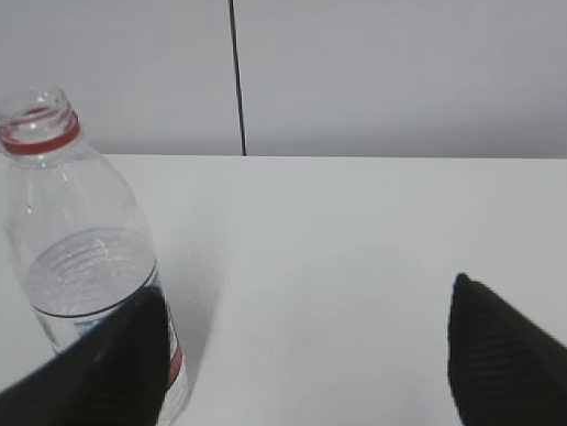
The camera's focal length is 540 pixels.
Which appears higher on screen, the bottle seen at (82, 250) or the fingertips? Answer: The bottle seen at (82, 250)
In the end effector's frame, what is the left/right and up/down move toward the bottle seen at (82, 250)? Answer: Left 10.1 centimeters; down 4.8 centimeters
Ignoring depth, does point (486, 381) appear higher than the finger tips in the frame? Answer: Nope
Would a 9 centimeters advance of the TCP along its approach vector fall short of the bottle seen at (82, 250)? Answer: Yep
